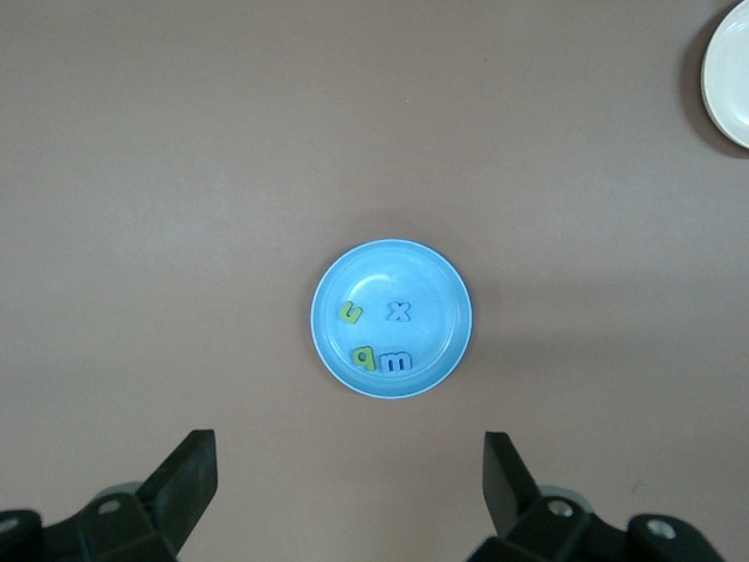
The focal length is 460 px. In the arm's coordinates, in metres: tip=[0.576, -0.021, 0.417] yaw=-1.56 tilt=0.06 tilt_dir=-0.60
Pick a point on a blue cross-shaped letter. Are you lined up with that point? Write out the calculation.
Blue cross-shaped letter: pixel (399, 309)
Going straight down, the gripper lands at: (359, 322)
Gap right in the image ~ 0.051 m
Gap up in the image ~ 0.014 m
Image right, in the arm's axes = (cos(yaw), sin(yaw)) = (cos(-1.56), sin(-1.56)) = (0.011, -1.000)
Image up, in the arm's axes = (-sin(yaw), cos(yaw)) = (1.000, 0.011)
Move = gap right * image right + gap up * image up = 0.051 * (0.011, -1.000) + 0.014 * (1.000, 0.011) = (0.015, -0.051) m
New position = tip + move = (0.576, -0.021) + (0.015, -0.051) = (0.591, -0.072) m
Distance to move = sqrt(0.015**2 + (-0.051)**2) = 0.053 m
Lined up (within 0.02 m)? 0.053 >= 0.02, so no
